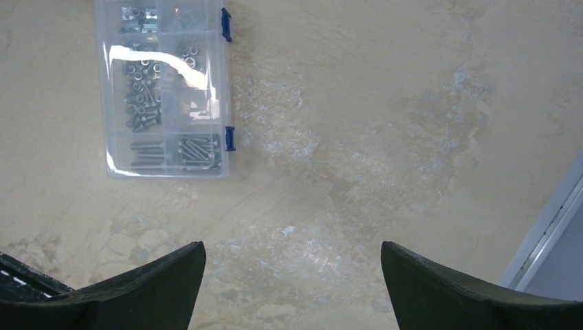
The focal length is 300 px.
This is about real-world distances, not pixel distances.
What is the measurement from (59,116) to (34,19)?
0.380ft

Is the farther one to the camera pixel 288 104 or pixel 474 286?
pixel 288 104

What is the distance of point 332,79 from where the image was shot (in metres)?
0.335

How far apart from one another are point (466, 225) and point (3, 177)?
578mm

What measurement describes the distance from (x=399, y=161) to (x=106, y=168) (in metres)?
0.354

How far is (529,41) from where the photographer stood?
0.315 m

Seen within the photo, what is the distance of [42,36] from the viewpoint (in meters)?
0.355

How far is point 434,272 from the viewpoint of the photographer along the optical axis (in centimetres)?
9.5

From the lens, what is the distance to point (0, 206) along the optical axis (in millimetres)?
387

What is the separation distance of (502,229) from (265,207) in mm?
276

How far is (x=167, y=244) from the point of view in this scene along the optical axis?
37.4 cm

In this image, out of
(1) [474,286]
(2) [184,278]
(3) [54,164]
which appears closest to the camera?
(1) [474,286]

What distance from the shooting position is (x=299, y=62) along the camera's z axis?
33.6 cm

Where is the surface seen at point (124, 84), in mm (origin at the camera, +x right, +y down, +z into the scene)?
(-206, -101, 354)

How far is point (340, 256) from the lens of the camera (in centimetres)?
35.9

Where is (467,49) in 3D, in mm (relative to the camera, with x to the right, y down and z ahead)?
(185, -129, 321)

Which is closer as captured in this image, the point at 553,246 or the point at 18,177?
the point at 553,246

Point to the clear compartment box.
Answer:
(165,89)
